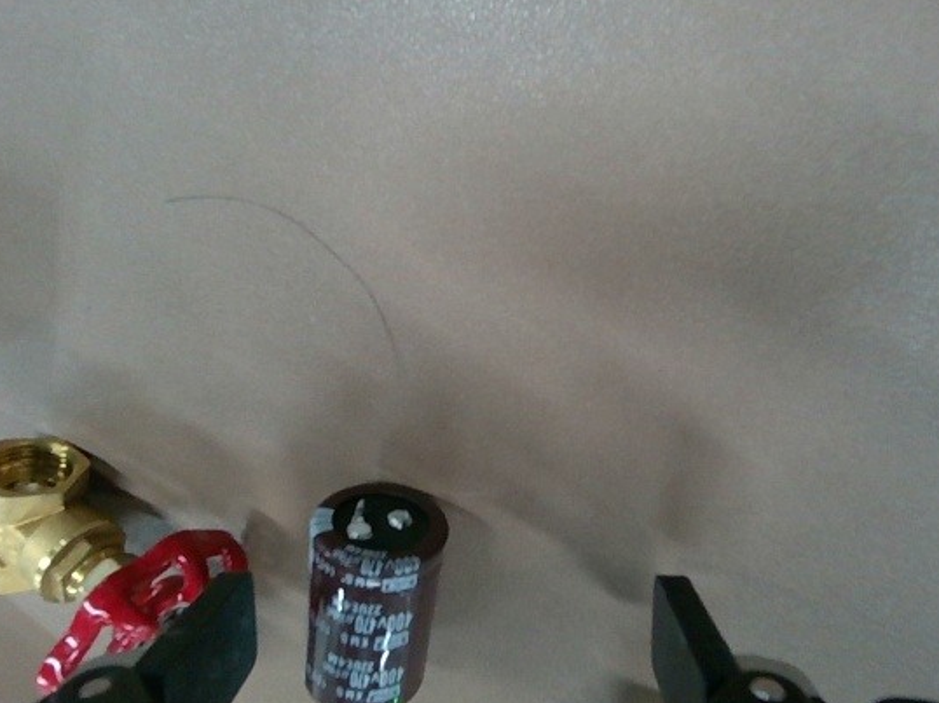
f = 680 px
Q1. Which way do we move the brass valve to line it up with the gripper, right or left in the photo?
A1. Right

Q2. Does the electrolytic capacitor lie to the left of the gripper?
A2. Yes

